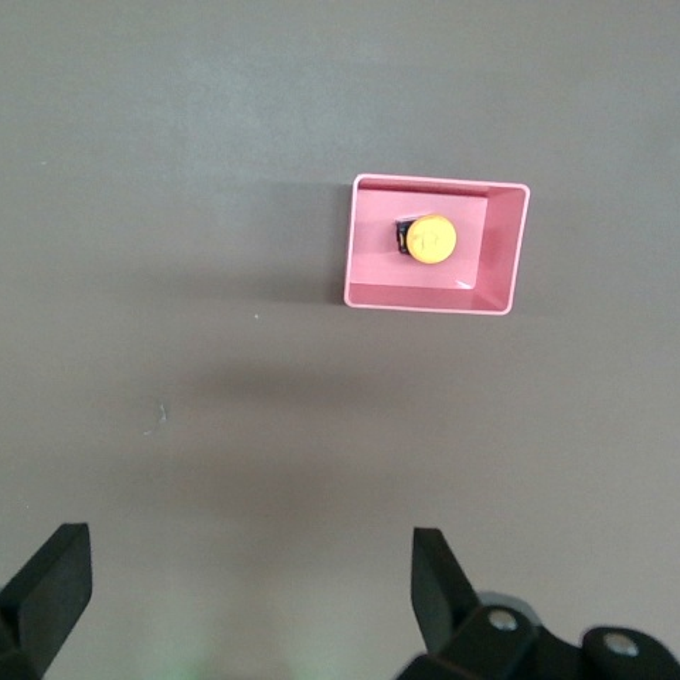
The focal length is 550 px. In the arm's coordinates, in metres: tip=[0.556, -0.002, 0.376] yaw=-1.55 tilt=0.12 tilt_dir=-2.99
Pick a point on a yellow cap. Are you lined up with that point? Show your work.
Yellow cap: at (432, 233)
Spot straight below the gripper: (271, 310)
Error right in the picture ≈ 0.132 m
Error up in the picture ≈ 0.076 m
Picture right, in the arm's axes = (cos(yaw), sin(yaw)) = (cos(-1.55), sin(-1.55)) = (0.021, -1.000)
Picture up, in the arm's axes = (-sin(yaw), cos(yaw)) = (1.000, 0.021)
Move = error right * picture right + error up * picture up = 0.132 * (0.021, -1.000) + 0.076 * (1.000, 0.021) = (0.079, -0.130) m
Goal = tip + move = (0.556, -0.002) + (0.079, -0.130) = (0.635, -0.132) m
Length of the move = sqrt(0.079^2 + (-0.130)^2) = 0.152 m
Lined up (within 0.02 m)? 0.152 >= 0.02, so no
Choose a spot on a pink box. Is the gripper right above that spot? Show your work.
Pink box: at (473, 282)
Spot straight below the gripper: (271, 310)
Error right in the picture ≈ 0.198 m
Error up in the picture ≈ 0.025 m
Picture right, in the arm's axes = (cos(yaw), sin(yaw)) = (cos(-1.55), sin(-1.55)) = (0.021, -1.000)
Picture up, in the arm's axes = (-sin(yaw), cos(yaw)) = (1.000, 0.021)
Move = error right * picture right + error up * picture up = 0.198 * (0.021, -1.000) + 0.025 * (1.000, 0.021) = (0.029, -0.197) m
Goal = tip + move = (0.556, -0.002) + (0.029, -0.197) = (0.585, -0.199) m
Length of the move = sqrt(0.029^2 + (-0.197)^2) = 0.199 m
Lined up (within 0.02 m)? 0.199 >= 0.02, so no
